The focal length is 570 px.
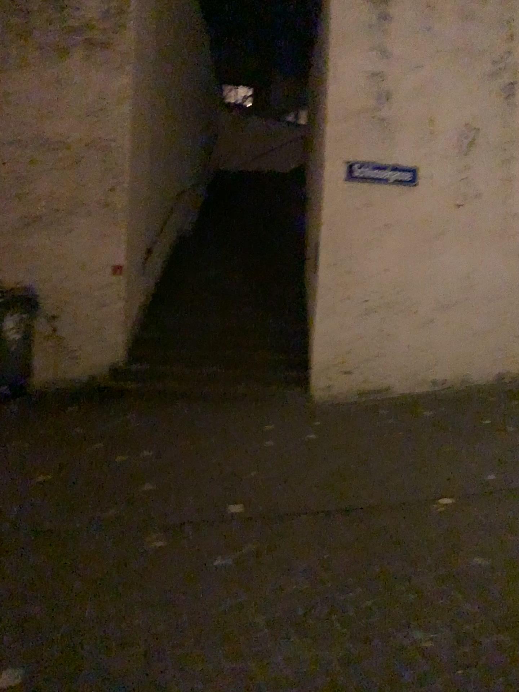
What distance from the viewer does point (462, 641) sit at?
7.81ft

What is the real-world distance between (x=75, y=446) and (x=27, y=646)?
2785mm

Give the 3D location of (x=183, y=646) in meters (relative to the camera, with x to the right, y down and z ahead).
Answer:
(-0.30, 1.24, 2.32)

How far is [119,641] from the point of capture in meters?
2.35

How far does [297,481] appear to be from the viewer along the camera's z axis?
4293 mm

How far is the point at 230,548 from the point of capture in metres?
3.20

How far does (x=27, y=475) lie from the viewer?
433 cm

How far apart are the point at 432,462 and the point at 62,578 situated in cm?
302

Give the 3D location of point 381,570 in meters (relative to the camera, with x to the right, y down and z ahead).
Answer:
(0.63, 1.19, 2.95)

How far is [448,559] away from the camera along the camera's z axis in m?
3.08

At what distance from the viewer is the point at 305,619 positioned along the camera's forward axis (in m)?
2.51

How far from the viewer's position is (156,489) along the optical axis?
4098 millimetres

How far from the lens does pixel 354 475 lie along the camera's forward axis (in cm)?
442

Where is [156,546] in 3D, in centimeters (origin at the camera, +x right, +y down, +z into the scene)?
(-57, 116, 322)

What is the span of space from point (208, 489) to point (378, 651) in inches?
79.7
